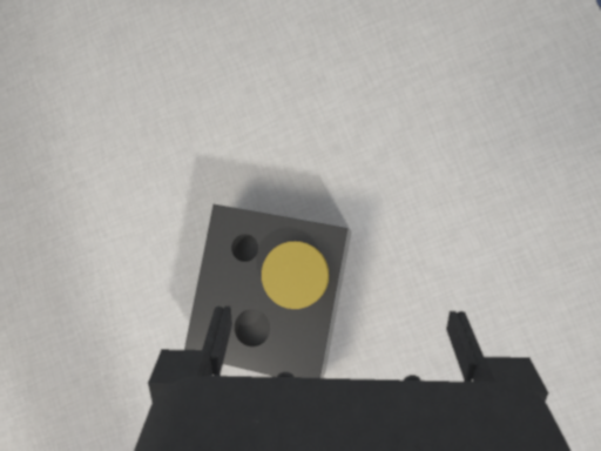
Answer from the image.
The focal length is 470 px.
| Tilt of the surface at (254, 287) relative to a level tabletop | 0° |
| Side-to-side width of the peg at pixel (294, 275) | 2 in |
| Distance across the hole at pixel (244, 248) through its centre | 1 in |
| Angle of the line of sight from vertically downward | 10° |
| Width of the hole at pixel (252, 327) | 1 in |
